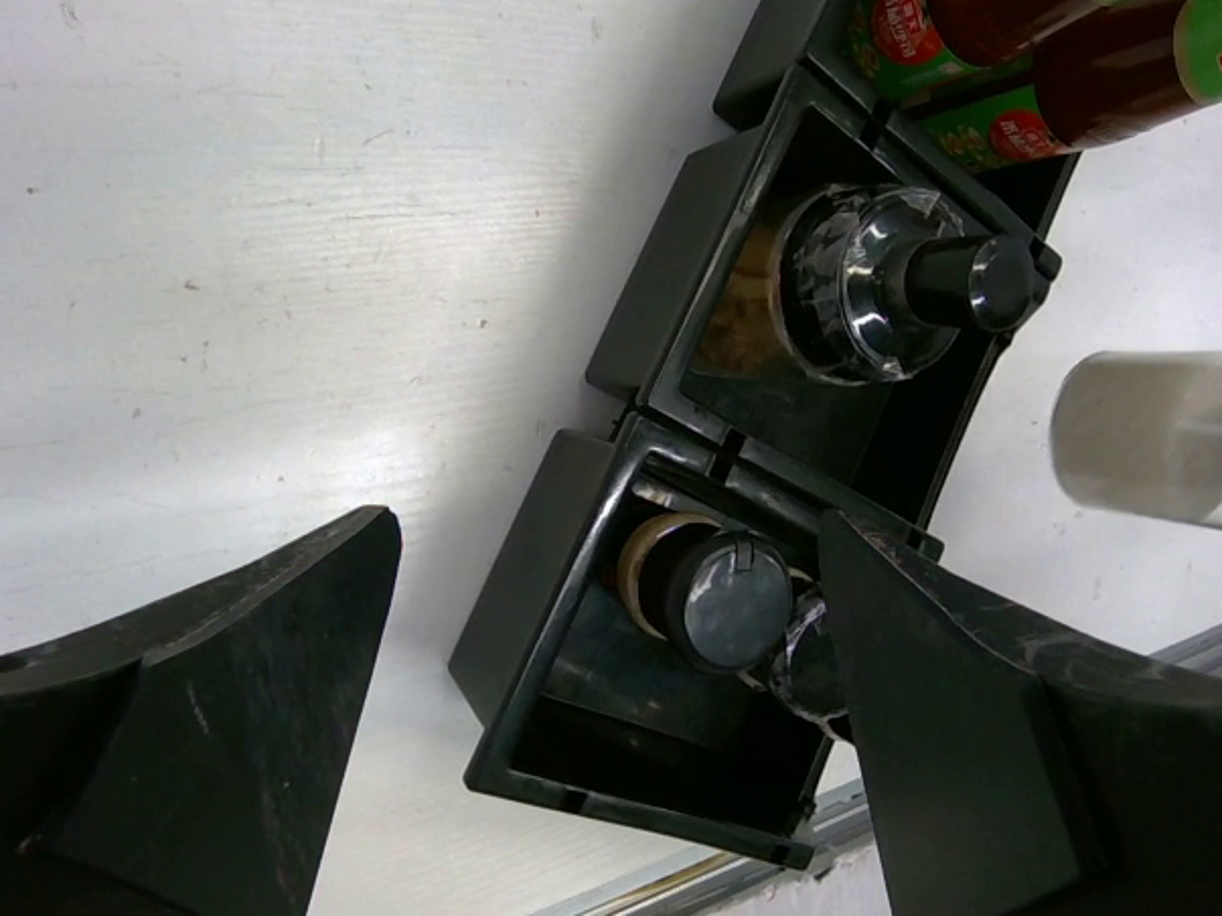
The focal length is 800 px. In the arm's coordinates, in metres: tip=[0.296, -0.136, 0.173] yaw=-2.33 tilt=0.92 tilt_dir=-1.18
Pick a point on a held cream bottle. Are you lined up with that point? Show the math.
Held cream bottle: pixel (1166, 430)
Going straight down, the gripper lands at: (420, 455)
Offset right in the picture ≈ 0.227 m
Offset up in the picture ≈ 0.009 m
Picture right, in the arm's axes = (cos(yaw), sin(yaw)) = (cos(-2.33), sin(-2.33)) = (-0.688, -0.725)
Picture up, in the arm's axes = (-sin(yaw), cos(yaw)) = (0.725, -0.688)
Move = offset right × picture right + offset up × picture up = 0.227 × (-0.688, -0.725) + 0.009 × (0.725, -0.688) = (-0.150, -0.171) m
Goal = tip + move = (0.296, -0.136) + (-0.150, -0.171) = (0.146, -0.307) m
Length of the move = √((-0.150)² + (-0.171)²) = 0.227 m
Lined up (within 0.02 m)? 0.227 ≥ 0.02, so no
